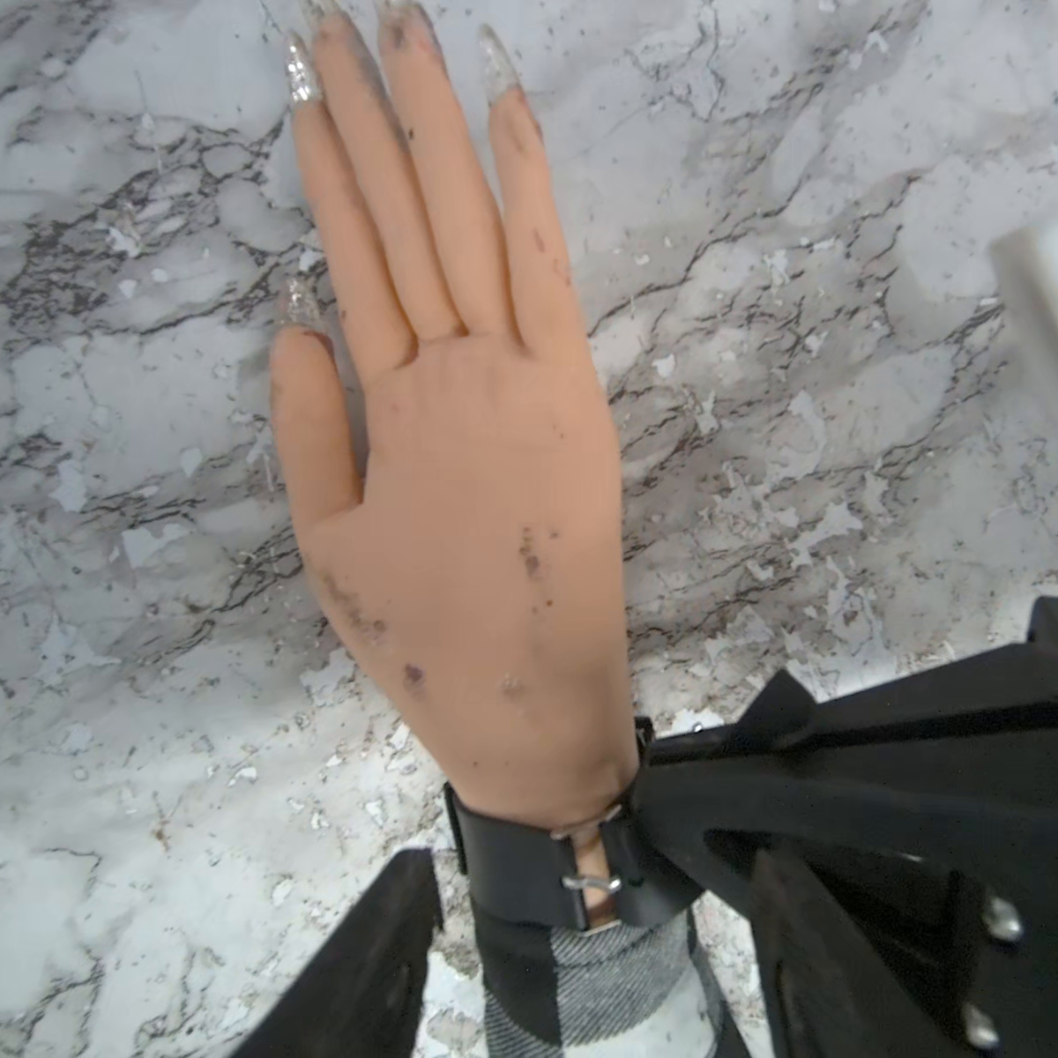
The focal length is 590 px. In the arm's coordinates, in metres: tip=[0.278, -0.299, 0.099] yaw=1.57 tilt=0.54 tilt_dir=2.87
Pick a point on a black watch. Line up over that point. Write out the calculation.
Black watch: pixel (531, 883)
Spot straight below the gripper: (543, 730)
Offset right in the picture: about -0.007 m
Offset up in the picture: about -0.018 m
Picture right, in the arm's axes = (cos(yaw), sin(yaw)) = (cos(1.57), sin(1.57)) = (0.001, 1.000)
Picture up, in the arm's axes = (-sin(yaw), cos(yaw)) = (-1.000, 0.001)
Move = offset right * picture right + offset up * picture up = -0.007 * (0.001, 1.000) + (-0.018) * (-1.000, 0.001) = (0.018, -0.007) m
Target = tip + move = (0.278, -0.299) + (0.018, -0.007) = (0.296, -0.306) m
Length of the move = sqrt(0.018^2 + (-0.007)^2) = 0.019 m
Lined up before moving (within 0.02 m)? 0.019 < 0.02, so yes
